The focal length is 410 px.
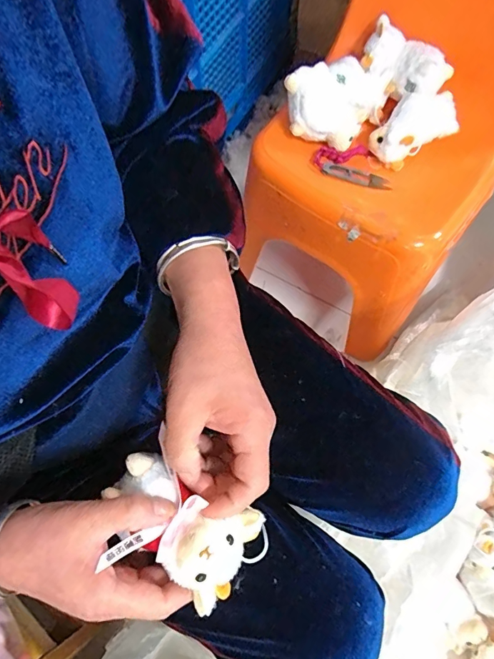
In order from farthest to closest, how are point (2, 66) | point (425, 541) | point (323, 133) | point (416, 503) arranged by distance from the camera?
point (323, 133) > point (425, 541) > point (416, 503) > point (2, 66)

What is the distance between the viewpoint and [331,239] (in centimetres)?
63.3

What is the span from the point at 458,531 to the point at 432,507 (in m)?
0.32

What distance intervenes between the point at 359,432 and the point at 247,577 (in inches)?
5.86

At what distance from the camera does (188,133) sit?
1.119 feet

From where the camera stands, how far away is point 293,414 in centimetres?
36.2

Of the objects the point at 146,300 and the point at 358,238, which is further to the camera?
the point at 358,238

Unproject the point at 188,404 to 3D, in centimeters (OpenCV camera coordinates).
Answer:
(-3.8, 5.1, 26.6)

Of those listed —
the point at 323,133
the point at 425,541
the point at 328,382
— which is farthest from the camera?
the point at 323,133

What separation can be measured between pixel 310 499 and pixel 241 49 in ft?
3.03

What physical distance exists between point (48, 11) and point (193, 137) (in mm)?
138

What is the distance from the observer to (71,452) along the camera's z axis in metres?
0.34

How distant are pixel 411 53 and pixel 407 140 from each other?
11.3cm

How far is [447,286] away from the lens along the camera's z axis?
0.90m

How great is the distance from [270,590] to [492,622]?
56.2 centimetres

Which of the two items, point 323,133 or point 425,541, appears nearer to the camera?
point 425,541

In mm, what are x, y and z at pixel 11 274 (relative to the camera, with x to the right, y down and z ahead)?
(-111, -25, 197)

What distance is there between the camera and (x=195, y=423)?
264 mm

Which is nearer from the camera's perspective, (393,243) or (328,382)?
(328,382)

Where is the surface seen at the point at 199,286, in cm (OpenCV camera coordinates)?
(-3.3, -2.8, 29.6)

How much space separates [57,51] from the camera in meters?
0.23

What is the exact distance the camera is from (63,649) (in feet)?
1.64

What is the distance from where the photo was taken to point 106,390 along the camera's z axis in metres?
0.34
